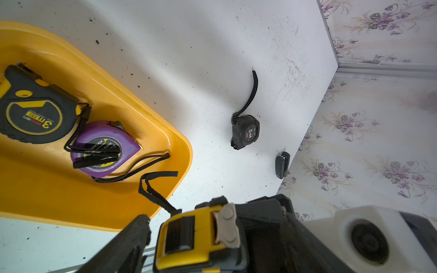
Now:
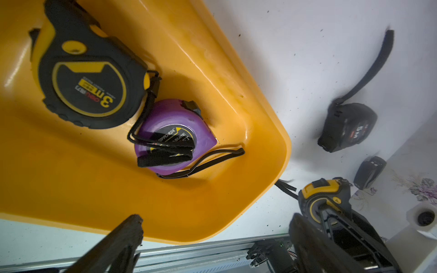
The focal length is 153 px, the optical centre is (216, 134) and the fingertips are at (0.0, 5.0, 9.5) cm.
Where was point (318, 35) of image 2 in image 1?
[206, 74]
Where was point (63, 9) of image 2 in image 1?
[16, 73]
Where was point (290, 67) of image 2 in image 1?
[192, 95]
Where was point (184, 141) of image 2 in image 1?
[111, 148]
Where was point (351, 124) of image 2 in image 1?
[243, 128]
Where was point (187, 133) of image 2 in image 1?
[113, 142]
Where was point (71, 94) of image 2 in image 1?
[19, 121]
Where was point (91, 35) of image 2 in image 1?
[36, 85]
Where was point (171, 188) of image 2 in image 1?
[110, 192]
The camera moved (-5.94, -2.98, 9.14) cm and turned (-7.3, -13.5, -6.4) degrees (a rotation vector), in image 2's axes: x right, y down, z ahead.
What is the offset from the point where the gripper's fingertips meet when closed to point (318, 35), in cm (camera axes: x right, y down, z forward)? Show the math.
In image 1: (206, 74)
Lens distortion: small
With the camera's turn undone = (206, 74) rotated by (7.3, 13.5, 6.4) degrees = (251, 50)
Disparity in x = 251 - 318 = -67 px
Pixels from centre = 251 - 216 = 35 px
Depth = (focal length * move right - pixels from centre * move ahead) / disparity = (153 * (-5.94) - 35 * 9.14) / (-67) = (-908.82 - 319.9) / (-67) = -1228.72 / (-67) = 18.3 cm
Right of the camera ~ 12.2 cm
Down from the camera ~ -11.1 cm
From the fingertips = (right, down, depth) - fingertips = (12.2, -11.1, 18.3) - (0.0, 5.0, 9.5) = (12.2, -16.1, 8.8) cm
Between the fingers? no
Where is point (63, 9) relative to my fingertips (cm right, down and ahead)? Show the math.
In image 1: (16, 73)
Lens distortion: small
With the camera's turn undone = (16, 73) rotated by (7.3, 13.5, 6.4) degrees = (91, 49)
Disparity in y = 49 - 9 = 40 px
Pixels from centre = 49 - 134 = -85 px
Depth = (focal length * move down - pixels from centre * move ahead) / disparity = (153 * (-2.98) - (-85) * 9.14) / 40 = (-455.94 - (-776.9)) / 40 = 320.96 / 40 = 8.0 cm
Right of the camera ~ -8.0 cm
Down from the camera ~ -6.2 cm
From the fingertips = (right, down, depth) - fingertips = (-8.0, -6.2, 8.0) - (0.0, 5.0, 9.5) = (-8.0, -11.2, -1.5) cm
Between the fingers? no
